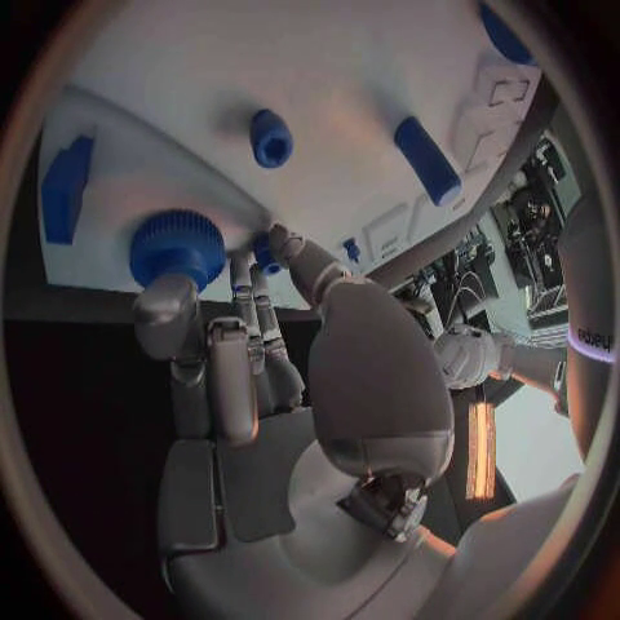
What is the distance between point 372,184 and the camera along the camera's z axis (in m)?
0.10

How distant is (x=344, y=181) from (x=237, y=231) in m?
0.07

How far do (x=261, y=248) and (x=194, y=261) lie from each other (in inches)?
1.85

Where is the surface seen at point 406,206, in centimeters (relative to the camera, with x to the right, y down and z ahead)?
(10.6, -8.7, 15.3)

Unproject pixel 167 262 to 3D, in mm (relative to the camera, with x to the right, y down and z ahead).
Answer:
(-73, -20, 75)

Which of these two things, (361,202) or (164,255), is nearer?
(164,255)

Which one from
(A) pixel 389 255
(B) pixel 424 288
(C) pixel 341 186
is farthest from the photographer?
(B) pixel 424 288

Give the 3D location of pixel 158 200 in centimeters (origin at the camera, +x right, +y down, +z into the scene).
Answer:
(-6.7, -4.0, 5.7)

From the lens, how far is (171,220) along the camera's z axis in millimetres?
69

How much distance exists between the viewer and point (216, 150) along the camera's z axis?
0.171 ft

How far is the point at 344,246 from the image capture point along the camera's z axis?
0.19m

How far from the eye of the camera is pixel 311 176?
3.33 inches

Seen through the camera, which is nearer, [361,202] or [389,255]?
[361,202]

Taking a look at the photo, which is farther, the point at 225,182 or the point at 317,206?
the point at 317,206

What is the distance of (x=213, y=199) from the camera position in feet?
0.24

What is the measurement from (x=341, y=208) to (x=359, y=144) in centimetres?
5.1

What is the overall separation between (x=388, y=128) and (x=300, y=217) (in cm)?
7.2

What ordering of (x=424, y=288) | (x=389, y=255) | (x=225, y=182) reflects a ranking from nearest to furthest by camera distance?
(x=225, y=182)
(x=389, y=255)
(x=424, y=288)

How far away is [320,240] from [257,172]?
97 mm

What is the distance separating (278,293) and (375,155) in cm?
17.6

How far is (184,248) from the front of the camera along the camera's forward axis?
0.08m

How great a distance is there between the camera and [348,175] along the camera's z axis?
0.09 meters

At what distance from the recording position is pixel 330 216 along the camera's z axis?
0.13 meters
